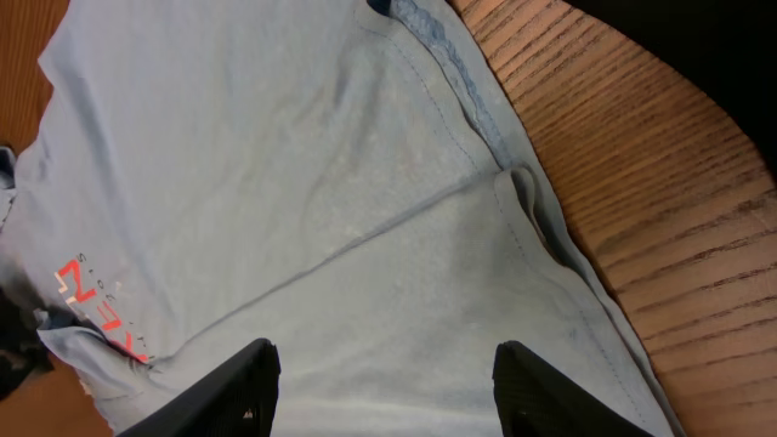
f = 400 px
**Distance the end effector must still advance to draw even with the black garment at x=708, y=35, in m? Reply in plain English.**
That'd be 0.05 meters.

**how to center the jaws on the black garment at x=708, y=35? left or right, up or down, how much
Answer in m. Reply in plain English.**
Go 0.09 meters right and 0.07 meters up.

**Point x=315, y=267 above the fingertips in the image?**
Yes.

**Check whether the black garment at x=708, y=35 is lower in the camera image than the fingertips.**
No.

